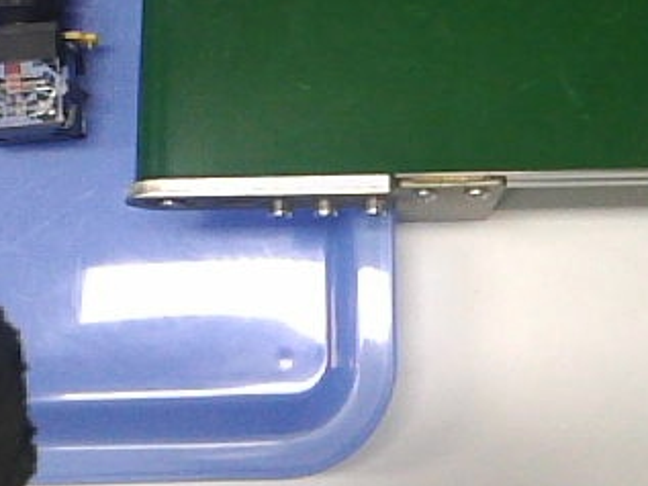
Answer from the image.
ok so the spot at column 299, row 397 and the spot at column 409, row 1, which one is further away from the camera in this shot spot at column 299, row 397
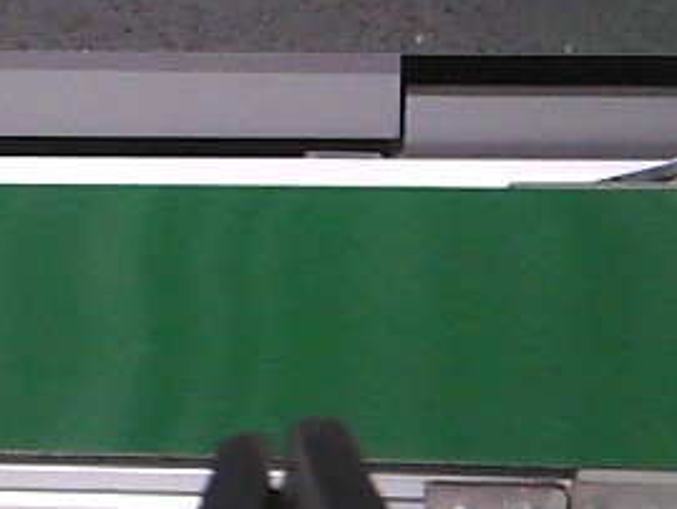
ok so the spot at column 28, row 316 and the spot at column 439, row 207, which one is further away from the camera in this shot spot at column 439, row 207
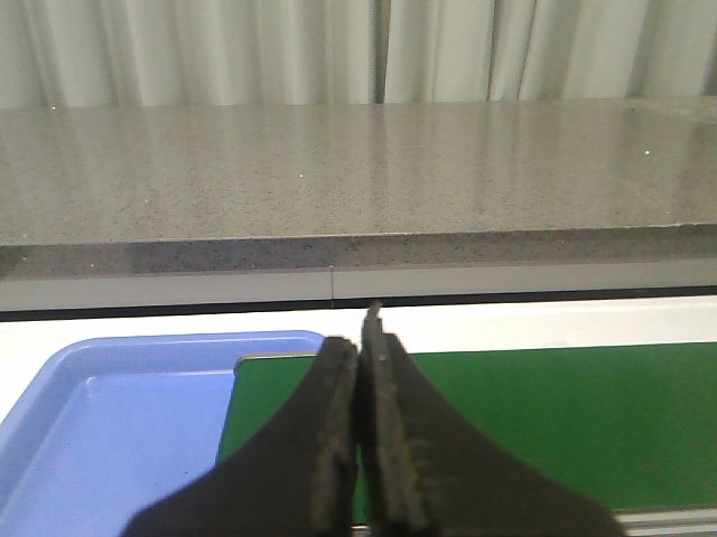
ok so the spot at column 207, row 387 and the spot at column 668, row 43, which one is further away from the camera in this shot spot at column 668, row 43
